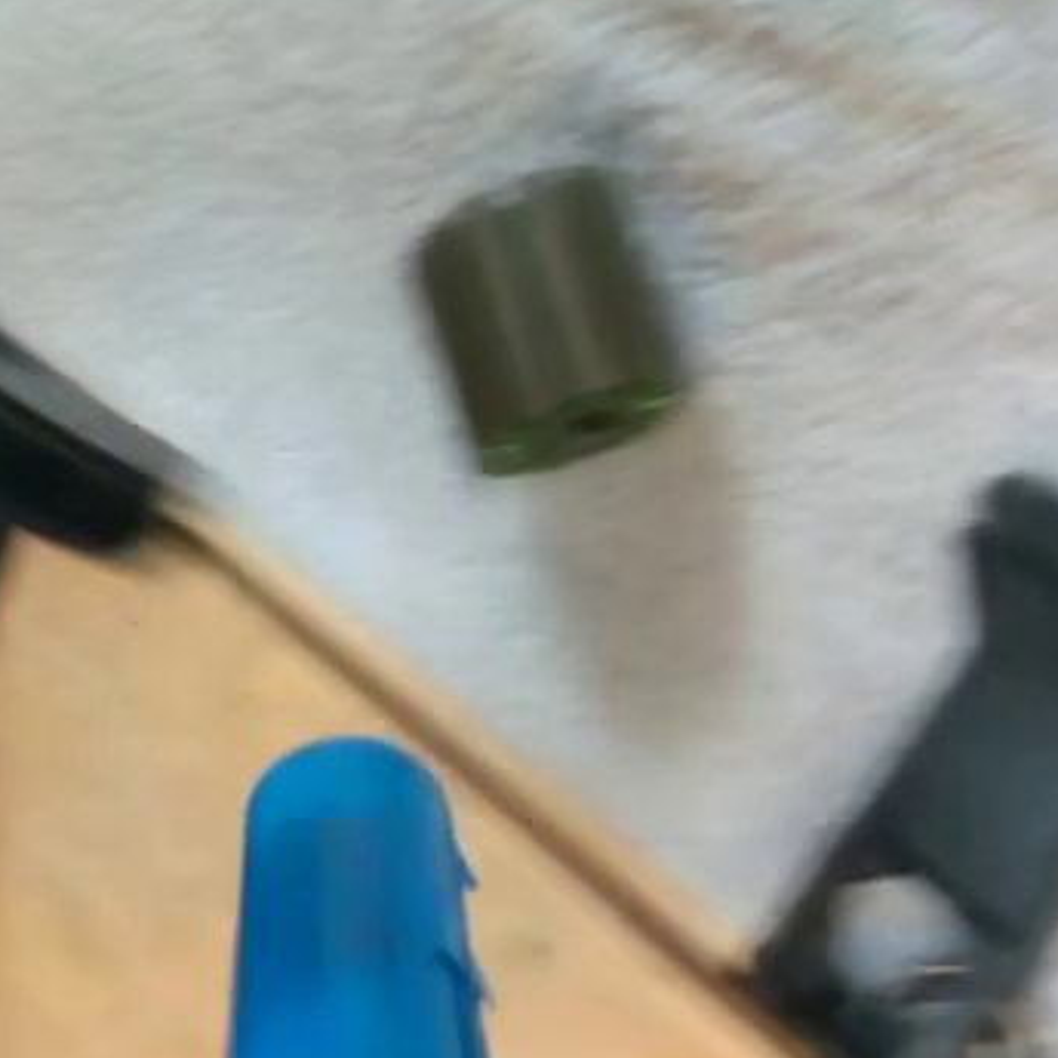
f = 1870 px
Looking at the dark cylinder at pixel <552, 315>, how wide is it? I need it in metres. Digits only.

0.038

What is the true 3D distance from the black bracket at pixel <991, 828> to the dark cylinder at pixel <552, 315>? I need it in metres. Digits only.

0.109

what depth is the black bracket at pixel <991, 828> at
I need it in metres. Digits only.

0.287

